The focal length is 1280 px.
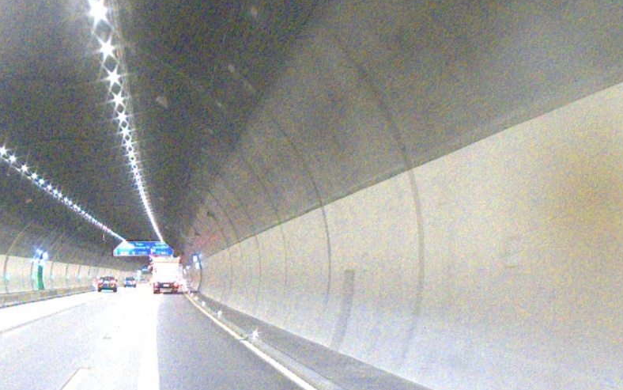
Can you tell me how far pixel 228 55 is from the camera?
27663 mm

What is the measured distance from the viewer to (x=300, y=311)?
33.9 m

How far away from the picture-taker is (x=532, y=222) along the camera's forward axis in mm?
13954

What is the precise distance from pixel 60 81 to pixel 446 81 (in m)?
32.0

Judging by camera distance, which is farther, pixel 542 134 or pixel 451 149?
pixel 451 149

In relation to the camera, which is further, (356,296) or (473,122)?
(356,296)

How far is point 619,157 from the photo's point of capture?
1142 cm

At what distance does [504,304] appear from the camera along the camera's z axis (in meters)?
14.8

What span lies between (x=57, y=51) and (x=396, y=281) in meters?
20.6

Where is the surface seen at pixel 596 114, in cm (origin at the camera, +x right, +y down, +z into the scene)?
(251, -68, 1173)

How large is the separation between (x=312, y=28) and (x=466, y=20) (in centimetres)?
659

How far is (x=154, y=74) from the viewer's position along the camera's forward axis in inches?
1468

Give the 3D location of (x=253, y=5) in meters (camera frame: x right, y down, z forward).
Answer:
(-1.01, -3.10, 22.27)

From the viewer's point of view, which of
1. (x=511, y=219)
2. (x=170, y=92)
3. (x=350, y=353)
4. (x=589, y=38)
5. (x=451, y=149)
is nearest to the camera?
(x=589, y=38)

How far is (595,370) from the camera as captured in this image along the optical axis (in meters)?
11.5

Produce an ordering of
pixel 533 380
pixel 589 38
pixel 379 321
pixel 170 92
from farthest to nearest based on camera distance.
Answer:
pixel 170 92 → pixel 379 321 → pixel 533 380 → pixel 589 38

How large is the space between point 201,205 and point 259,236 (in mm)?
22845

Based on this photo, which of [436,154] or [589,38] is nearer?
[589,38]

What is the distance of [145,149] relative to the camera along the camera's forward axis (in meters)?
61.2

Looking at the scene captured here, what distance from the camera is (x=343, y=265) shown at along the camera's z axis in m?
27.4

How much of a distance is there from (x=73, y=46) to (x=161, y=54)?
523 cm

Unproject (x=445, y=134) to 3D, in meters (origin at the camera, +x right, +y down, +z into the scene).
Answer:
(1.74, -0.74, 17.08)

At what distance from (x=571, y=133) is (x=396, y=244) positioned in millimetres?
9247
